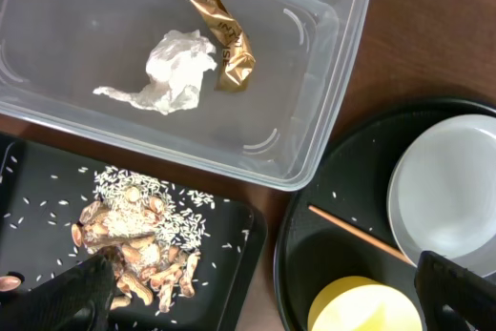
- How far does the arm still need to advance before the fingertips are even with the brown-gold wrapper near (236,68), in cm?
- 22.5cm more.
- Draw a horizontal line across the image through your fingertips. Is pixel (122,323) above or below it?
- In the image, pixel (122,323) is below the fingertips.
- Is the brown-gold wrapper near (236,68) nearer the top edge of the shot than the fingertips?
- Yes.
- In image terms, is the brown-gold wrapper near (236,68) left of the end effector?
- yes
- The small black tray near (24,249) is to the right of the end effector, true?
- no
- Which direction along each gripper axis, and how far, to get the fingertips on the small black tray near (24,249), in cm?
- The hand-frame displacement from the fingertips to the small black tray near (24,249) is 24.3cm left, 14.2cm down and 16.4cm forward.
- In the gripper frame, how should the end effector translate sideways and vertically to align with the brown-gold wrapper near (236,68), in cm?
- It's 2.9cm left and 2.2cm up in the gripper's frame.
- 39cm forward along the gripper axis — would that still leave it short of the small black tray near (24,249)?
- no
